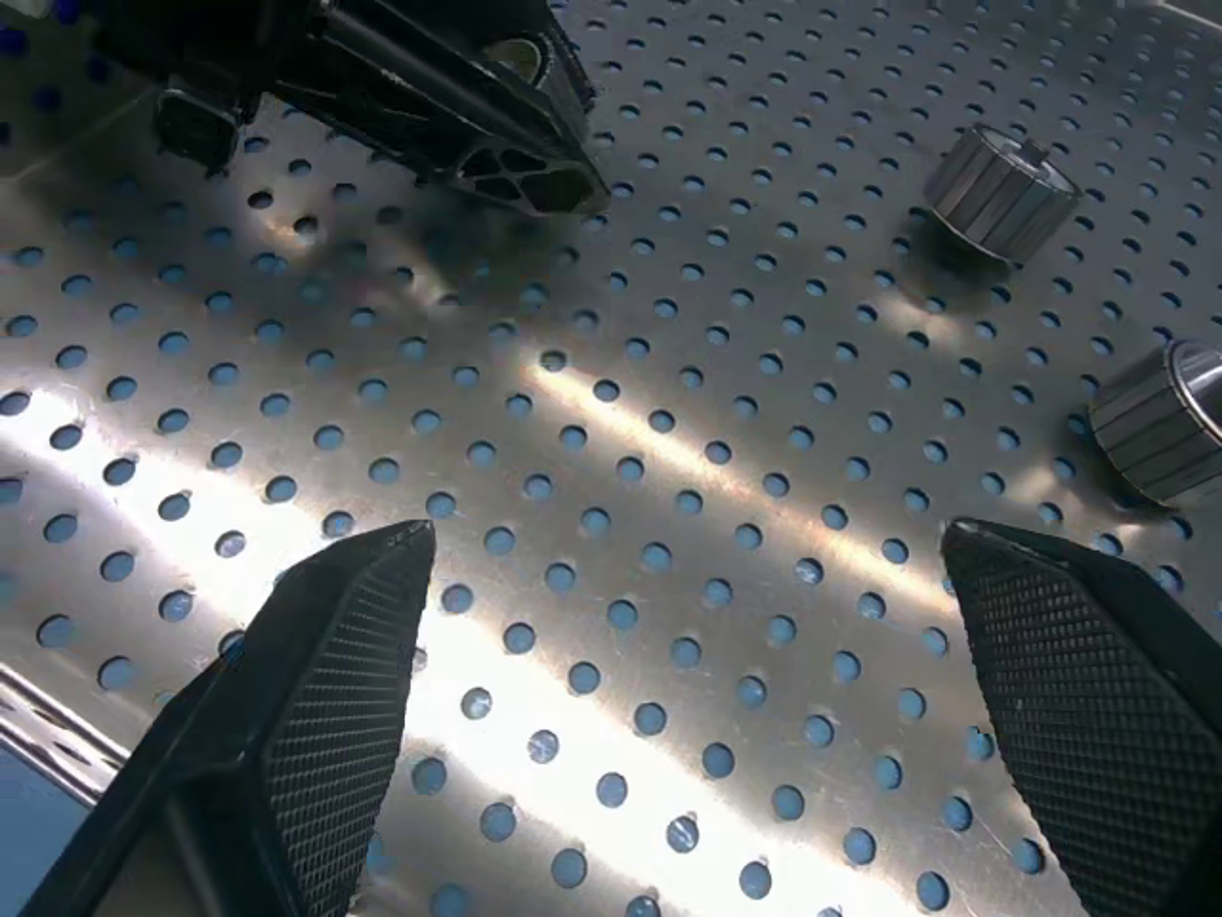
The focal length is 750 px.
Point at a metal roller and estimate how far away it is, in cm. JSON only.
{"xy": [995, 190], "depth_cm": 20.8}
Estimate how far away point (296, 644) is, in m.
0.068
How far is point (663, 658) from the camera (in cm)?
15.9
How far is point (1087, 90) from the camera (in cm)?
30.0
